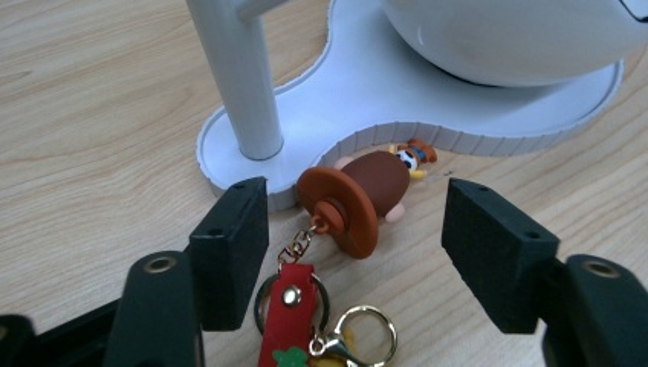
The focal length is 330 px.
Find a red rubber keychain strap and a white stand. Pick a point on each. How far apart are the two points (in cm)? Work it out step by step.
Red rubber keychain strap: pixel (289, 320), depth ≈ 12.1 cm
White stand: pixel (372, 98), depth ≈ 16.9 cm
Offset across the image ≈ 10.0 cm
Depth offset = 16.9 − 12.1 = 4.8 cm
Straight-line distance = √(offset across the image² + depth offset²) = √(10.0² + 4.8²) = 11.1 cm
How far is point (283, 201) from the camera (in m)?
0.146
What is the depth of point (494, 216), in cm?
7.5
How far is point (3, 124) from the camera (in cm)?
17.1
